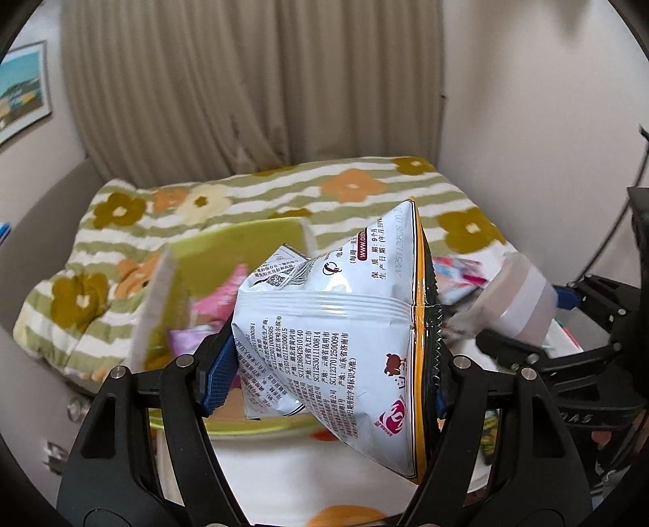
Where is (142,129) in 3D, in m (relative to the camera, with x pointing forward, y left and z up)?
(0.969, 0.998, 0.671)

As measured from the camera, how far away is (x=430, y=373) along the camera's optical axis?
6.6cm

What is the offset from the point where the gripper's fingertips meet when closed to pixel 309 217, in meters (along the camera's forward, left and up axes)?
(0.794, 0.054, 0.163)

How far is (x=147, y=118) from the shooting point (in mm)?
942

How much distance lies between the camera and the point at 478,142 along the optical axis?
39.36 inches

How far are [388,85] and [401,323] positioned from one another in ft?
4.695

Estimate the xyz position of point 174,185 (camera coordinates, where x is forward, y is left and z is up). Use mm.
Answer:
(1216, 864, 384)

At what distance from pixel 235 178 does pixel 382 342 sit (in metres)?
1.287

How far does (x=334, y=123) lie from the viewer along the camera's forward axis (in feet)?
3.908

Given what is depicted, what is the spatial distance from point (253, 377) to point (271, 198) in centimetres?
102.3

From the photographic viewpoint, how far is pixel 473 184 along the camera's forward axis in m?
1.115

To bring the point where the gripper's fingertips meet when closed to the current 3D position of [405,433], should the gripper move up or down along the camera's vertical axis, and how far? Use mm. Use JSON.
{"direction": "down", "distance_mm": 21}

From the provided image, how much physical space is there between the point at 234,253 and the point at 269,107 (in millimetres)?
961

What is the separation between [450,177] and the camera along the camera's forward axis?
1.319 meters

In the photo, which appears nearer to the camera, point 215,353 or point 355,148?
point 215,353

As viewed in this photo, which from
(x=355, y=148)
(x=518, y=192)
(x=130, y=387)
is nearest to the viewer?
(x=130, y=387)

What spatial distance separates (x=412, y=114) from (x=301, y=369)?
1.510 meters

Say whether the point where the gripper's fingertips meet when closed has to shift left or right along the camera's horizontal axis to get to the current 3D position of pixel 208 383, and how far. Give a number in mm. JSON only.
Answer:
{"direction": "left", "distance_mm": 36}

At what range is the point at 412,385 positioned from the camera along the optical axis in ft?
0.209

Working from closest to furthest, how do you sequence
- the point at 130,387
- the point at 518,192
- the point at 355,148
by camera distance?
the point at 130,387 < the point at 518,192 < the point at 355,148

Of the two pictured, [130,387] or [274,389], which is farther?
[274,389]

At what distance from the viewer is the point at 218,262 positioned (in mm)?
427

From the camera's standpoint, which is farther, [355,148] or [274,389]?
[355,148]

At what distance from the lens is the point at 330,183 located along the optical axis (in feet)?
3.583

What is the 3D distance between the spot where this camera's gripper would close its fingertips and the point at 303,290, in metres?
0.052

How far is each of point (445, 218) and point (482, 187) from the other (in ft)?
1.387

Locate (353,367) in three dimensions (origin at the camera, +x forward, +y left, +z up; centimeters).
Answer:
(6.8, -0.9, -3.4)
